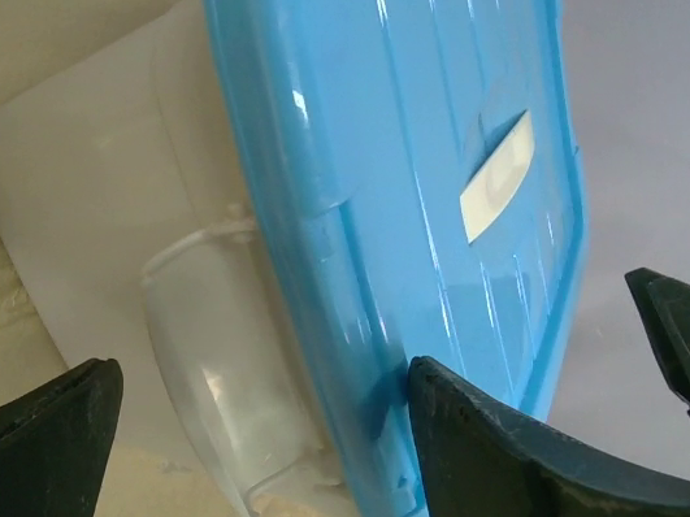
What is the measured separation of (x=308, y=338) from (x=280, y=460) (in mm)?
48

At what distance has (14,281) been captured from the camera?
237 mm

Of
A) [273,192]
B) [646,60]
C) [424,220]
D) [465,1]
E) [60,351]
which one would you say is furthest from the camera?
[646,60]

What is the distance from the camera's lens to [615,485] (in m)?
0.070

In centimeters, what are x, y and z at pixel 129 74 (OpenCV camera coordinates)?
(-6.5, -5.5, 16.4)

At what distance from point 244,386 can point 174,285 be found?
3.5 cm

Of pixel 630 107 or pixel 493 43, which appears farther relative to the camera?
pixel 630 107

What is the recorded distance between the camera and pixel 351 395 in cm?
13.9

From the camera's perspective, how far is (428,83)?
18.6 cm

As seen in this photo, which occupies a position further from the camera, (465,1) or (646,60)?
(646,60)

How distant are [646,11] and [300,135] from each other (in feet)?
1.617

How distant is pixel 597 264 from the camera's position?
0.566 m

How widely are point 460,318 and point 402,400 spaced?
0.059 metres

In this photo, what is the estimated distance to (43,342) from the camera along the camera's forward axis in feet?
0.812

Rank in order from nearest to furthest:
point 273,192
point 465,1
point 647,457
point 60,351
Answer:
point 273,192
point 465,1
point 60,351
point 647,457

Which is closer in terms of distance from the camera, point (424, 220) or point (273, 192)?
point (273, 192)

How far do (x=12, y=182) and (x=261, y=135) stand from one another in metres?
0.143

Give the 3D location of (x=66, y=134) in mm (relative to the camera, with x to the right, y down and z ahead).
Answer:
(-95, -42, 183)

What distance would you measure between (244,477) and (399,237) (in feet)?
0.274

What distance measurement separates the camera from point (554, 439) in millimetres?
93

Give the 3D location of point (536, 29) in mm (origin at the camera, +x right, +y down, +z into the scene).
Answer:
(109, -132, 338)

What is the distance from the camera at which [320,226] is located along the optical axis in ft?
0.420

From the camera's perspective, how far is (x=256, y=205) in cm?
12.9
